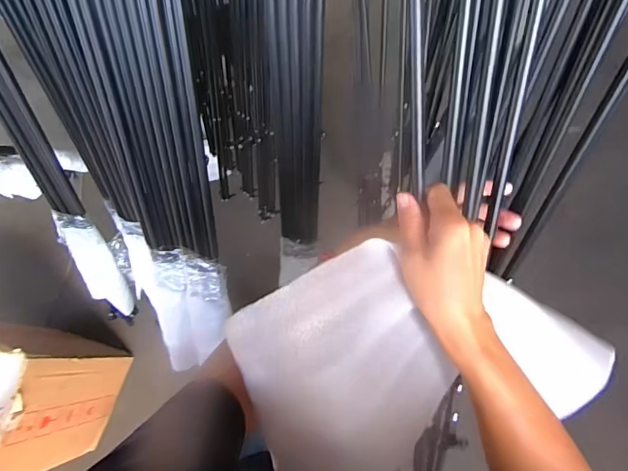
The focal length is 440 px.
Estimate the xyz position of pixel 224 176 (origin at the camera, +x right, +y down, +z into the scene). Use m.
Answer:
(-0.219, -0.144, 1.029)

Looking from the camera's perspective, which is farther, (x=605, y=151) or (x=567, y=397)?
(x=605, y=151)

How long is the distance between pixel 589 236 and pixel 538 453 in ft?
4.458

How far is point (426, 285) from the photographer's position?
1.109ft

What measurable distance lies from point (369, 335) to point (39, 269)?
1877 millimetres

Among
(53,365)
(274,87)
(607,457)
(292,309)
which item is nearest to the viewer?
(292,309)

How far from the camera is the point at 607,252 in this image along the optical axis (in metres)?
1.462

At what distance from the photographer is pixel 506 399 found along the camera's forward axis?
0.340 m

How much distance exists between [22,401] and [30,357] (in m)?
0.082

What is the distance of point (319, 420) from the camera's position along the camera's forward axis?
327mm

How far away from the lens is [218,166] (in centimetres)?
103.6

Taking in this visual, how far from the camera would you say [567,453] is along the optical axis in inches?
13.65

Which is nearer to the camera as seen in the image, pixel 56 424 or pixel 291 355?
pixel 291 355

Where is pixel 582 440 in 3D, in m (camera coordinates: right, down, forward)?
(0.775, 0.591, 1.366)

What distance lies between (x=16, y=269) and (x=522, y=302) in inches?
74.40

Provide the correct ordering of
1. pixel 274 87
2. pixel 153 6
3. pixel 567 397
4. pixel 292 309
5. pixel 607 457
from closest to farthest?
pixel 292 309, pixel 567 397, pixel 153 6, pixel 274 87, pixel 607 457

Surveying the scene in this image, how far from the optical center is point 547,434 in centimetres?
34.7

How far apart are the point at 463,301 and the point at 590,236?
1.387m

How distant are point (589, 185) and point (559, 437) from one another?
1364mm

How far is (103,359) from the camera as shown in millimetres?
1190

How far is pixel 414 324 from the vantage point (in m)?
0.373

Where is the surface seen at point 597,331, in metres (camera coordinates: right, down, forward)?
(0.855, 0.285, 1.402)

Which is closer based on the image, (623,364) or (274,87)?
(274,87)
